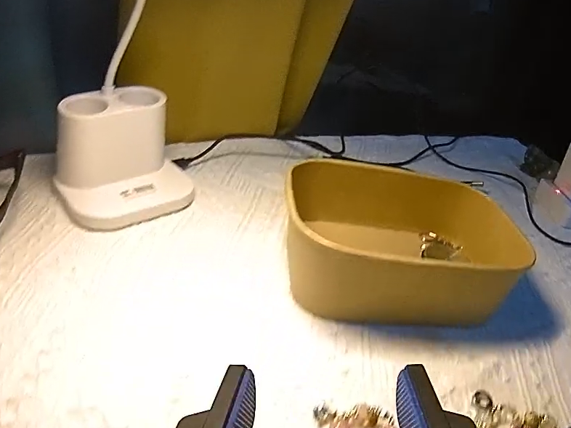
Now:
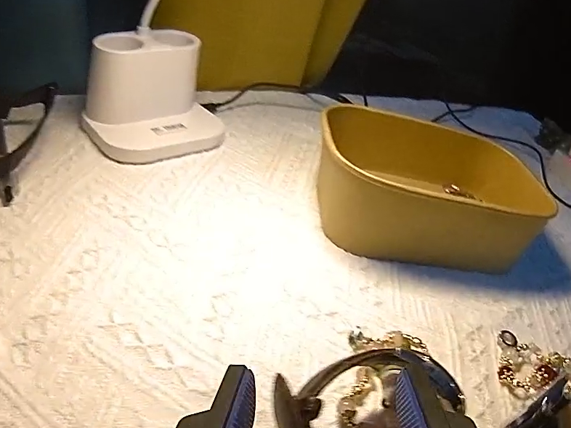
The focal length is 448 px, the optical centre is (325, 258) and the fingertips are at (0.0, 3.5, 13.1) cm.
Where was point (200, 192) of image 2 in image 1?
[169, 259]
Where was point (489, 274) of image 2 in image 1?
[466, 328]
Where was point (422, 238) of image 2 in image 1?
[392, 300]
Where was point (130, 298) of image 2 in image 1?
[97, 379]
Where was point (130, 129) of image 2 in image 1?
[99, 194]
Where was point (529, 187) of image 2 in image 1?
[506, 234]
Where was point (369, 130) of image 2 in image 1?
[336, 186]
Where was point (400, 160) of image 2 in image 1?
[371, 215]
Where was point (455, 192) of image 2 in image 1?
[430, 245]
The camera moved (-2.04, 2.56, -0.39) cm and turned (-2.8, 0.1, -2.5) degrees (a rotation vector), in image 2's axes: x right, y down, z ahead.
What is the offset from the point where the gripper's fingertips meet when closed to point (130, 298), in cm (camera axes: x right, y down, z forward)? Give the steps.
Match in image 1: (97, 379)
Lens distortion: too large to triangulate
Depth by eye: about 19.8 cm
Right of the camera: about -9.3 cm
Down from the camera: about 1.9 cm
From the fingertips = (right, down, depth) - fingertips = (-9.3, 1.9, 19.8) - (0.0, 3.5, 13.1) = (-9.3, -1.6, 6.7) cm
Would closing now pinch that exact spot? no
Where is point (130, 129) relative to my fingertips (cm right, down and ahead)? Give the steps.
Match in image 1: (99, 194)
Lens distortion: too large to triangulate
Depth by eye: about 29.9 cm
Right of the camera: about -14.4 cm
Down from the camera: about -9.5 cm
From the fingertips = (right, down, depth) - fingertips = (-14.4, -9.5, 29.9) - (0.0, 3.5, 13.1) = (-14.4, -13.0, 16.8) cm
Would closing now pinch that exact spot? no
